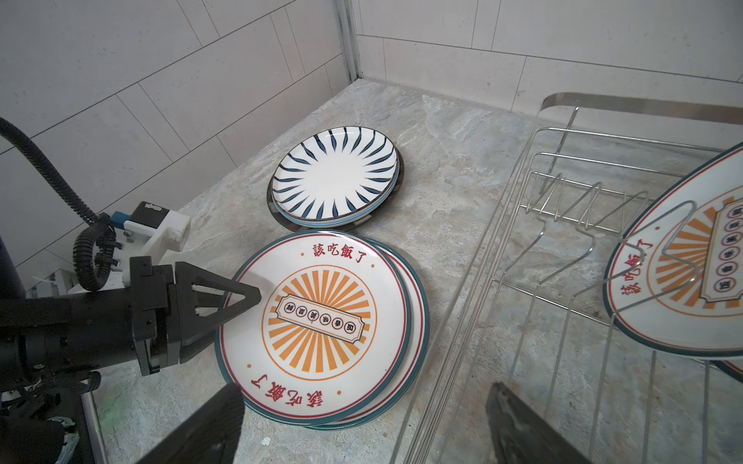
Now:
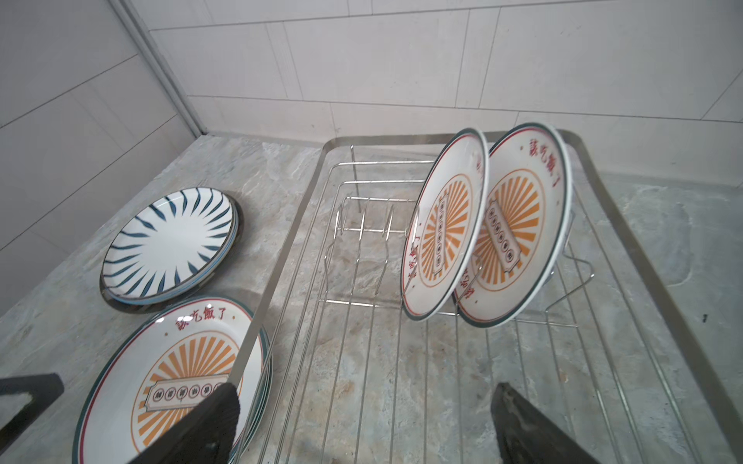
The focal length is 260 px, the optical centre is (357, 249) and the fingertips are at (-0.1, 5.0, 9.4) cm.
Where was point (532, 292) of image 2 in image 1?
out of view
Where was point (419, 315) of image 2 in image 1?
[662, 343]
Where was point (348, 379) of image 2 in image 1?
[511, 379]
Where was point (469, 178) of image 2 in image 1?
out of view
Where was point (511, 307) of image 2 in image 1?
out of view
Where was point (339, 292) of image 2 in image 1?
[507, 278]
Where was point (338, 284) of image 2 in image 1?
[506, 268]
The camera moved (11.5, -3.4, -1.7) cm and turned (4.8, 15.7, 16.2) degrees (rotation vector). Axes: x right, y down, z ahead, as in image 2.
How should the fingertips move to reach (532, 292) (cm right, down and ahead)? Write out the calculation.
Same point in image 1: out of view, so can't triangulate
Depth ≈ 18.0 cm
Right of the camera ≈ 12.1 cm
Down from the camera ≈ 2.8 cm
From the fingertips = (right, down, depth) - fingertips = (12.1, 2.8, 18.0) - (-0.1, 5.0, 9.4) = (12.2, -2.2, 8.6) cm
Between the fingers? no
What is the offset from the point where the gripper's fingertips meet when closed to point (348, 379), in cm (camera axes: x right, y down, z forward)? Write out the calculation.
Same point in image 1: (511, 379)
Lens distortion: small
Without the rotation = (511, 379) rotated by (-4.8, -15.7, -16.2) degrees = (460, 353)
Disparity in x = 460 - 348 = 112 px
Pixels from centre = 460 - 357 = 103 px
Depth = (focal length * move right - pixels from centre * move ahead) / disparity = (260 * 11.5 - 103 * (-1.7)) / 112 = (2990 - (-175.1)) / 112 = 3165.1 / 112 = 28.3 cm
Right of the camera ≈ -1.0 cm
Down from the camera ≈ 13.1 cm
From the fingertips = (right, down, depth) - fingertips = (-1.0, 13.1, 28.3) - (-0.1, 5.0, 9.4) = (-0.9, 8.1, 18.9) cm
Between the fingers? no
